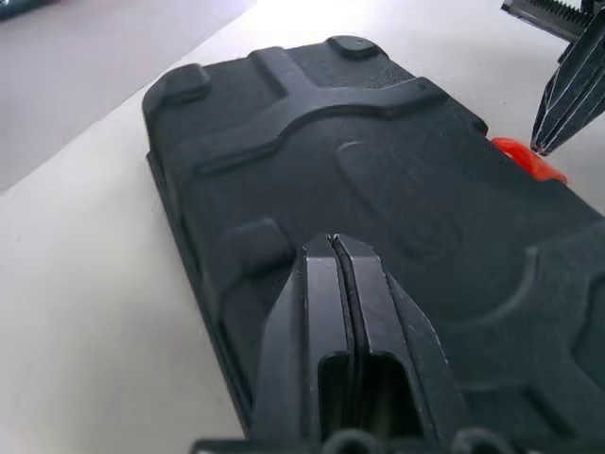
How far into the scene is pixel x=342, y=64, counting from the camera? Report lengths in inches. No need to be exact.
The depth is 8 inches.

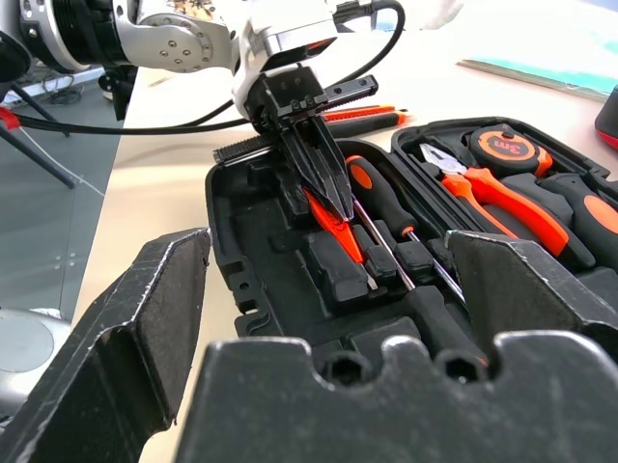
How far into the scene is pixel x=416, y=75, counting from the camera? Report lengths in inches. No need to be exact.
The depth is 20 inches.

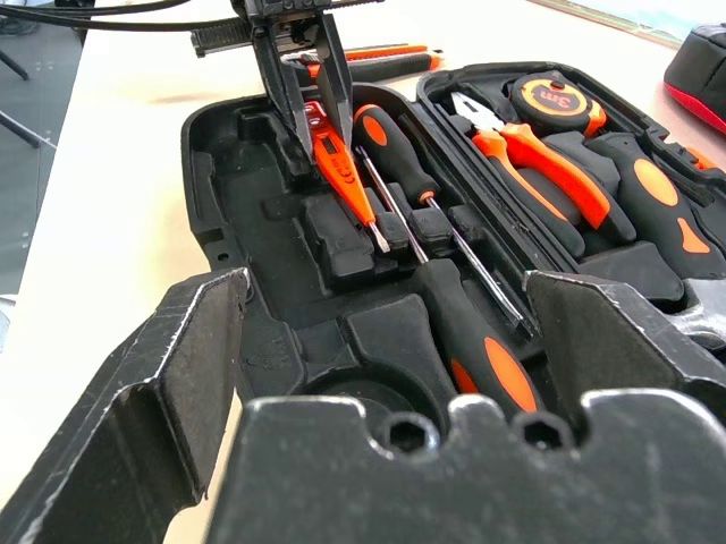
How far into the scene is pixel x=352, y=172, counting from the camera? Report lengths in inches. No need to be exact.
The depth is 9 inches.

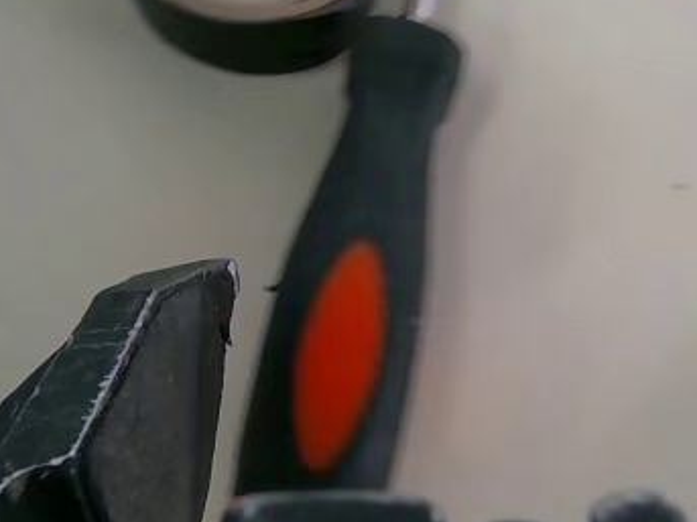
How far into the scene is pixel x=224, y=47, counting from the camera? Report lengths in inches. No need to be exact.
The depth is 6 inches.

